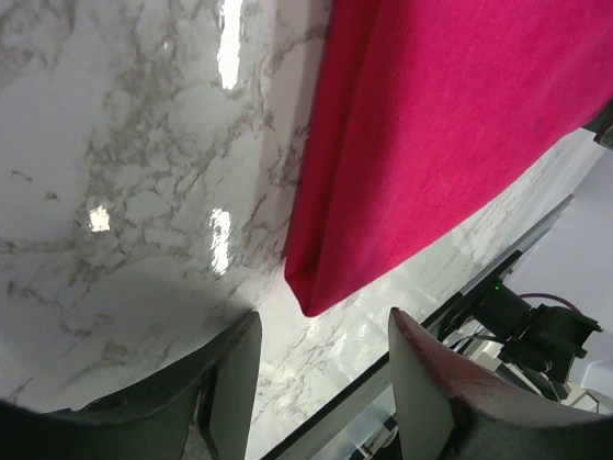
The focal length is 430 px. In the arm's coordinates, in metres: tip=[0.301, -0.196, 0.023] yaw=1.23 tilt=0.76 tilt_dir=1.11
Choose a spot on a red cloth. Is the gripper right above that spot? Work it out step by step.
Red cloth: pixel (443, 96)
Where the gripper would land: (287, 287)
Offset right in the image: about 0.045 m
Offset up in the image: about 0.066 m
Image right, in the arm's axes = (cos(yaw), sin(yaw)) = (cos(1.23), sin(1.23)) = (0.334, 0.942)
Image up, in the arm's axes = (-sin(yaw), cos(yaw)) = (-0.942, 0.334)
Move = offset right * image right + offset up * image up = 0.045 * (0.334, 0.942) + 0.066 * (-0.942, 0.334) = (-0.047, 0.064) m
Goal = tip + move = (0.301, -0.196) + (-0.047, 0.064) = (0.254, -0.132) m
Length of the move = sqrt((-0.047)^2 + 0.064^2) = 0.079 m
Lined up (within 0.02 m)? 0.079 >= 0.02, so no
